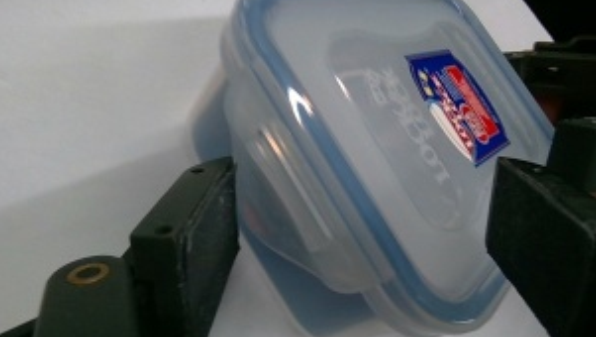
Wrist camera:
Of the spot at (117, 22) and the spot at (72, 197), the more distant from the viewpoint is the spot at (117, 22).
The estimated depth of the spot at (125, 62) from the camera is 0.132 m.
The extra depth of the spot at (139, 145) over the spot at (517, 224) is 0.039 m.
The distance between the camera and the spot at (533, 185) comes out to 0.079 m.
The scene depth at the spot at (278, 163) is 0.096 m.
